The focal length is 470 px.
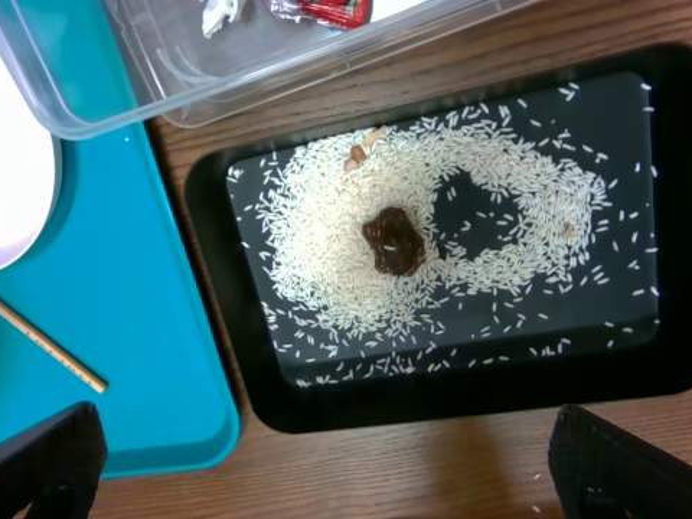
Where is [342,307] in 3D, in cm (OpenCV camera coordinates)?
(-0.3, 3.2, 31.3)

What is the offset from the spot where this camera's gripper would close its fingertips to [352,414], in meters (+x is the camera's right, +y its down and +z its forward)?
(0.009, 0.074, 0.234)

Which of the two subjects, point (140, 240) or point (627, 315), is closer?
point (627, 315)

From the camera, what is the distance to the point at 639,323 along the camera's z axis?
0.295 meters

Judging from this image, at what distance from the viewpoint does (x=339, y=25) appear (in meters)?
0.235

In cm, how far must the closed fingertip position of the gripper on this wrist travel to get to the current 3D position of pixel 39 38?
21.0

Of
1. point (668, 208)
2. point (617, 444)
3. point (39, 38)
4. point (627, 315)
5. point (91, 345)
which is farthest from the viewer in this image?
point (91, 345)

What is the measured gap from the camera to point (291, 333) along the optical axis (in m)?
0.324

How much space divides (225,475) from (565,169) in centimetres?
33.1

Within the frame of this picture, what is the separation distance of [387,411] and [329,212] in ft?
0.467

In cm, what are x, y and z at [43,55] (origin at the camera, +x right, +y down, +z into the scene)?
(-13.0, -8.8, 19.4)

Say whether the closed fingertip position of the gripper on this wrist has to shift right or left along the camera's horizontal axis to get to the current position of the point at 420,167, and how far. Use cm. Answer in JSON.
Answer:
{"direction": "right", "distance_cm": 4.8}

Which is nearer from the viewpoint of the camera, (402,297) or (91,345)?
(402,297)

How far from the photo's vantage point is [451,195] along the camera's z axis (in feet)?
0.923

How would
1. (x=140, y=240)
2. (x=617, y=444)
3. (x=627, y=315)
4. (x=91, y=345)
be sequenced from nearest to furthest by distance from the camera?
(x=617, y=444)
(x=627, y=315)
(x=140, y=240)
(x=91, y=345)

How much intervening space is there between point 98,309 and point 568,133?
0.333m

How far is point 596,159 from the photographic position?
0.876ft

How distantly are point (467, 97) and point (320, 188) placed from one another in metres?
0.099

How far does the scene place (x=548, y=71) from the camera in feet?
0.840

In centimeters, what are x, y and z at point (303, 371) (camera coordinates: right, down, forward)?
(-3.1, 8.0, 33.3)

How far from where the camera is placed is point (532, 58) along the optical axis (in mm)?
257

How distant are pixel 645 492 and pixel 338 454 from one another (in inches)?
12.14

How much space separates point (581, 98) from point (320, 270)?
0.179m

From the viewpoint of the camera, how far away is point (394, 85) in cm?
26.9

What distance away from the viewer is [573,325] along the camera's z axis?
30.0 centimetres

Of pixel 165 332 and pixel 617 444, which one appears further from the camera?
pixel 165 332

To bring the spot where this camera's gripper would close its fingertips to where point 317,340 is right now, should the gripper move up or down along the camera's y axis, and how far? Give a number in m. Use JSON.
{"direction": "down", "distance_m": 0.022}
